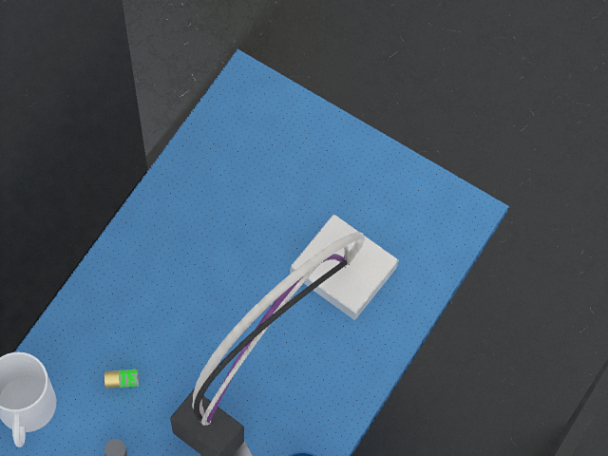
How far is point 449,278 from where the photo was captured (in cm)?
264.0

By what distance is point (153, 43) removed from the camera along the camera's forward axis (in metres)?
3.692

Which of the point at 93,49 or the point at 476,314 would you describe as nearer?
the point at 93,49

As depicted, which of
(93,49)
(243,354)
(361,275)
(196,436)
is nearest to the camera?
(243,354)

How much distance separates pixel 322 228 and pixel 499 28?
4.102 feet

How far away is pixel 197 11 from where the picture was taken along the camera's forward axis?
372.4 centimetres

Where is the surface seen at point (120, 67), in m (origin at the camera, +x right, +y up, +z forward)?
(-0.336, 0.293, 3.091)

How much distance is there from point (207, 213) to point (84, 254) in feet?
2.904

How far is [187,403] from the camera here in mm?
2461

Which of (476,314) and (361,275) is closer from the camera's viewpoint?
(361,275)

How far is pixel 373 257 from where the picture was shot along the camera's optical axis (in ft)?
8.567

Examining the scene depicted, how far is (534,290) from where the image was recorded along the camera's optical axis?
3498mm

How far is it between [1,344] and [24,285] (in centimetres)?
14.7

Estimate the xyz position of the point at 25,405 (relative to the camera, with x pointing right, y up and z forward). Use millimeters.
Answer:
(-420, -267, 2543)

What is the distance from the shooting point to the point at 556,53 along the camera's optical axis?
370.6 centimetres

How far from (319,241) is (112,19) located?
0.605 metres

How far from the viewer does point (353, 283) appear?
2.595m
